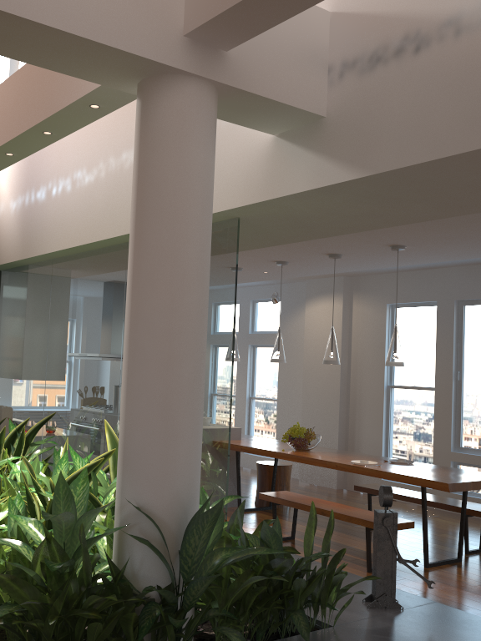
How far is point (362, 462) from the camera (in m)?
6.243
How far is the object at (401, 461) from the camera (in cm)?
646.3
